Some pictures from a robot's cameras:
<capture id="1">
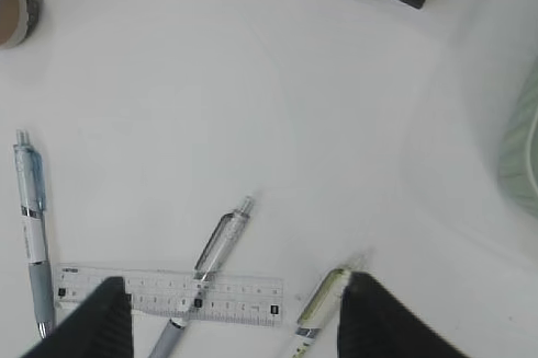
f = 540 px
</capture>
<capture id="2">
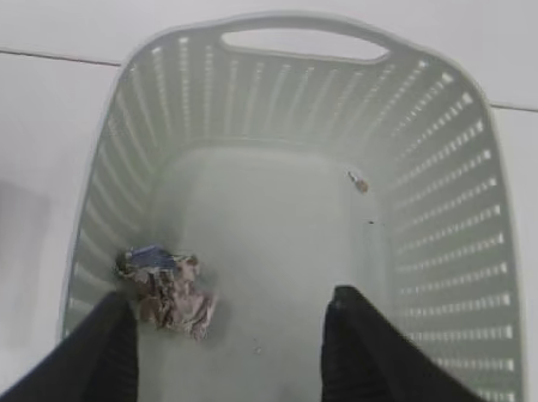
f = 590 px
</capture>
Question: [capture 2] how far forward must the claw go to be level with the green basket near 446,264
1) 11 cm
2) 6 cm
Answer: 1

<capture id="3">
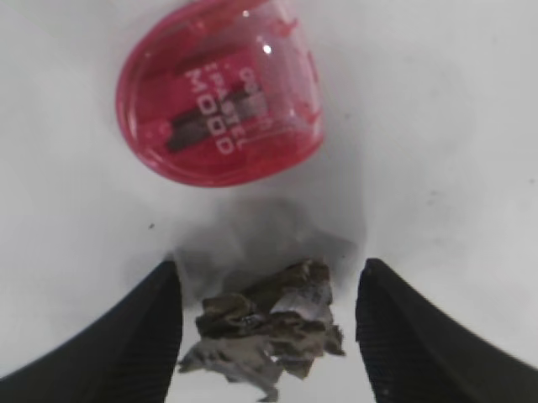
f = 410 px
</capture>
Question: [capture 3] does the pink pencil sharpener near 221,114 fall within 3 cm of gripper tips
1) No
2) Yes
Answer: 1

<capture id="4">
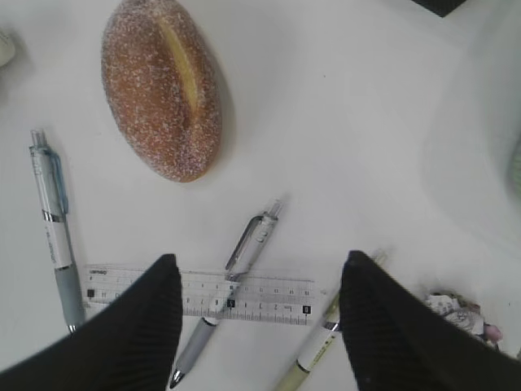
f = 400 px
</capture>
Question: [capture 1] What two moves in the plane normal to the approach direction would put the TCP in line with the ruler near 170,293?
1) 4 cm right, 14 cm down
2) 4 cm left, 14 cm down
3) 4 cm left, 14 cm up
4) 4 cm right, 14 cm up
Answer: 2

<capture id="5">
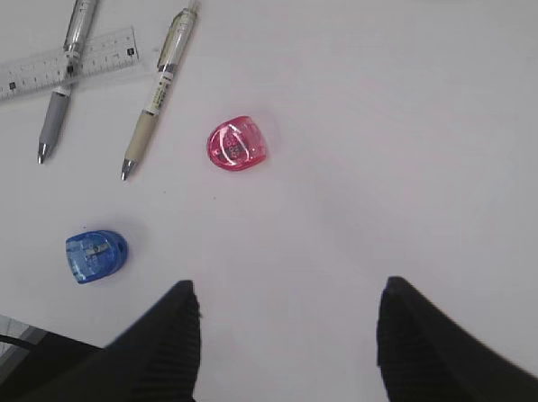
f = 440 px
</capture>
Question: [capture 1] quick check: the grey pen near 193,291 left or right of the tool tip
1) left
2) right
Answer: 1

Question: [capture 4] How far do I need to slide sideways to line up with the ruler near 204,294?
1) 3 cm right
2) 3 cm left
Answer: 2

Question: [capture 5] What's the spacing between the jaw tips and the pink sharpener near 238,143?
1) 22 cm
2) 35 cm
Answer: 1

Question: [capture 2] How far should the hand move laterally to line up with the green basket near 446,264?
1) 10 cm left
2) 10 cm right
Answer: 2

